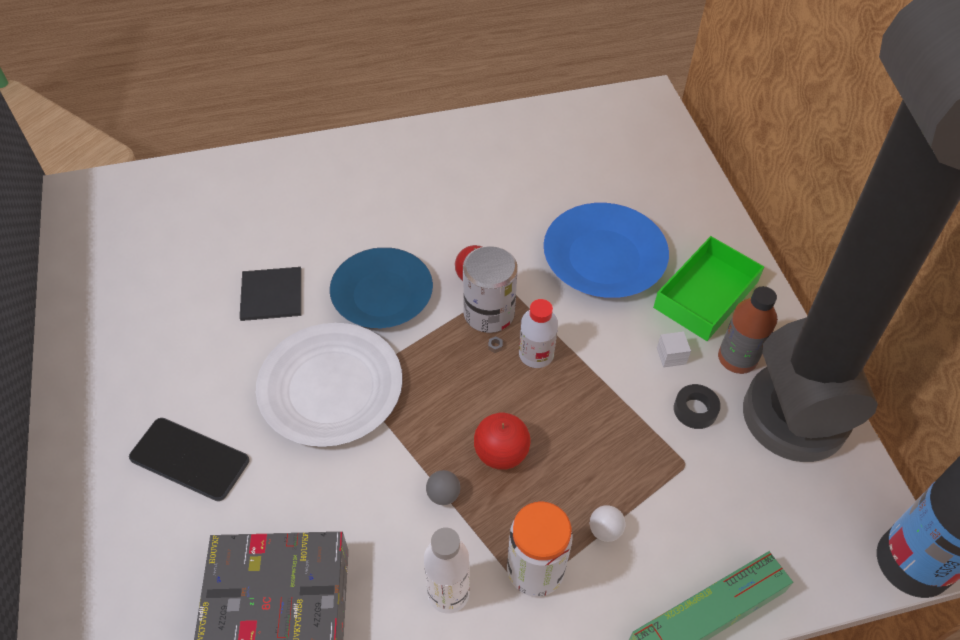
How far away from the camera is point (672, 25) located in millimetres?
2756

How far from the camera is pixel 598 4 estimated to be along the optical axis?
281.8 cm

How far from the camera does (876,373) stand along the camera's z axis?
1.226 metres

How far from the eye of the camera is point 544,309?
45.22 inches

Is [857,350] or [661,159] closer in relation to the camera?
[857,350]

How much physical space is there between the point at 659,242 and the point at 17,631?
38.88 inches

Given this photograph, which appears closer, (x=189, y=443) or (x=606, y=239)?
(x=189, y=443)

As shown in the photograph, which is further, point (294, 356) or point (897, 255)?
point (294, 356)

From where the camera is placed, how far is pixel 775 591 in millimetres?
1004

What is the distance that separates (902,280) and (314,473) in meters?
0.720

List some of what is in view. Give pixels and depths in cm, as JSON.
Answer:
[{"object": "ball", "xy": [443, 487], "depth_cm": 106.9}, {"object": "plate", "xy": [328, 384], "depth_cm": 119.8}]

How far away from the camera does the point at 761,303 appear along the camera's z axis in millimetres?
1114

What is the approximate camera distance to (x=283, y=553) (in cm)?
100.1

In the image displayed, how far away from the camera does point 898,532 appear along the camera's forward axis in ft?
3.322

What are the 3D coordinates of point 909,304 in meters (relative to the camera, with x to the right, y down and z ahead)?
(0.549, -0.020, 1.125)

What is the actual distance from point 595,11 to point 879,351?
6.225 ft

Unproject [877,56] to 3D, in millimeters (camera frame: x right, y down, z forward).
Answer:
(493, -327, 1092)

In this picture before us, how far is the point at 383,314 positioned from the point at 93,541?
0.476 meters
